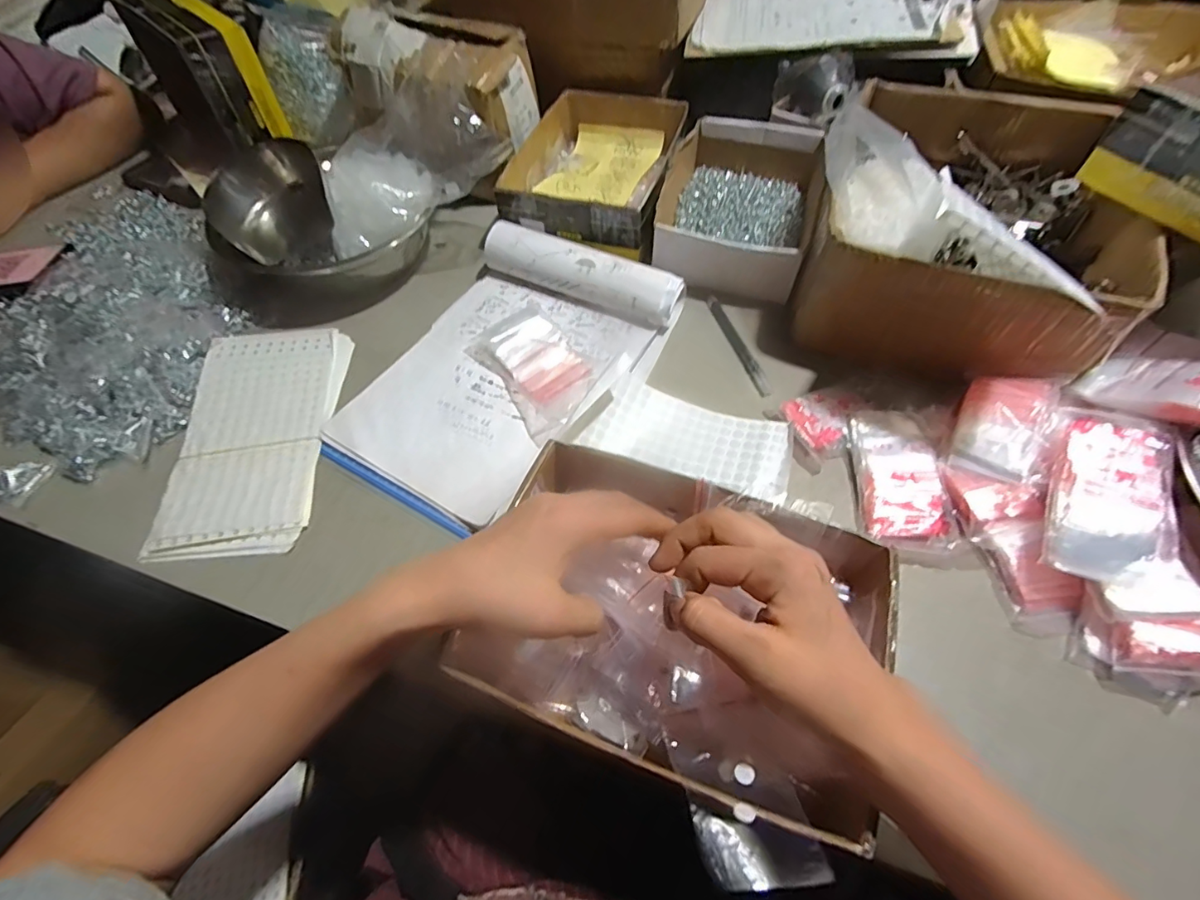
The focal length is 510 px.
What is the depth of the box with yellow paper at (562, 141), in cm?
64.2
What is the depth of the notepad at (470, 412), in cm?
48.9
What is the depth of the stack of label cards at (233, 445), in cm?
47.8
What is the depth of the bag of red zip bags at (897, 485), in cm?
42.8
